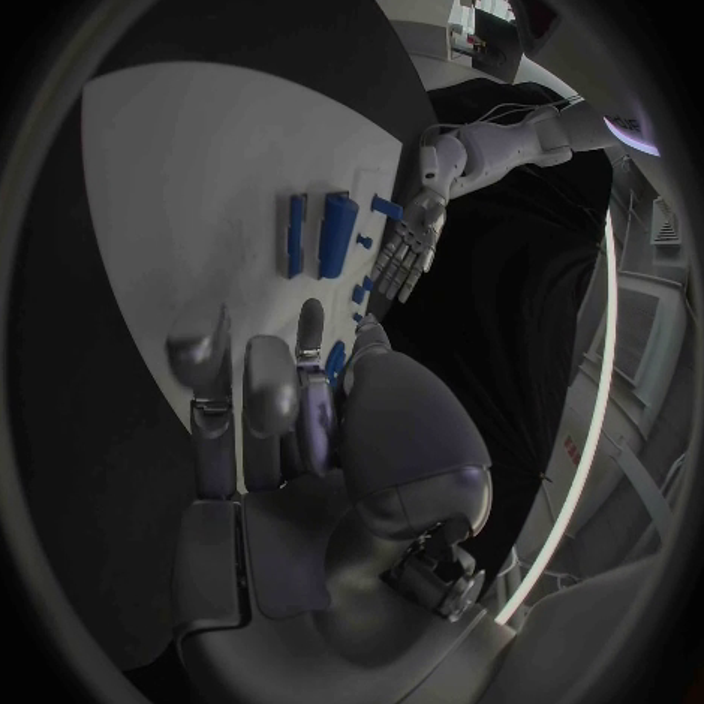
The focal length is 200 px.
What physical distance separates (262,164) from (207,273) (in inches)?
2.81

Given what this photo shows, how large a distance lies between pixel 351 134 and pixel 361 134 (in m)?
0.027

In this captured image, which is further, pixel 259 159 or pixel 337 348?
pixel 337 348

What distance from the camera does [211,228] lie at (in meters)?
0.097

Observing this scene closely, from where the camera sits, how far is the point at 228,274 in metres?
0.123

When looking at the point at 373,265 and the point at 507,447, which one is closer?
the point at 373,265

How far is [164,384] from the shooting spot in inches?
3.94

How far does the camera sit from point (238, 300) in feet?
0.460

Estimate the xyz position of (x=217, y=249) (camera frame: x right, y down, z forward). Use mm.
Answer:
(-87, -54, 108)

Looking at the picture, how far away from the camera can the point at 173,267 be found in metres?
0.084

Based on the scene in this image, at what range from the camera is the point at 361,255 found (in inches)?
12.87

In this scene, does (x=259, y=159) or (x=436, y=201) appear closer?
(x=259, y=159)

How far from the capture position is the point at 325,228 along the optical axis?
177 millimetres

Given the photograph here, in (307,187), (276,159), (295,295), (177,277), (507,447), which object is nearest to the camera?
(177,277)

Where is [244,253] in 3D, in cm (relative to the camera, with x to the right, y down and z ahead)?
(-7.8, -5.8, 12.9)

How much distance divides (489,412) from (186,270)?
115.4cm

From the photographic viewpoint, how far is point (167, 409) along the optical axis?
0.111 meters

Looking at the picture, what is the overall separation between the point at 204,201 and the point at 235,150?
0.106ft

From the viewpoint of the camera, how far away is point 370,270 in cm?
39.0

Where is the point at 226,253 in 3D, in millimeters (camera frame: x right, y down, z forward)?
(-84, -53, 115)

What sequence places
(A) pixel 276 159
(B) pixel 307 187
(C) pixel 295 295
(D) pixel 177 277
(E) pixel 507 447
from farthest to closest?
(E) pixel 507 447
(C) pixel 295 295
(B) pixel 307 187
(A) pixel 276 159
(D) pixel 177 277

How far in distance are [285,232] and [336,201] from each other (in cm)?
5.1

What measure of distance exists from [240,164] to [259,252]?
0.057m
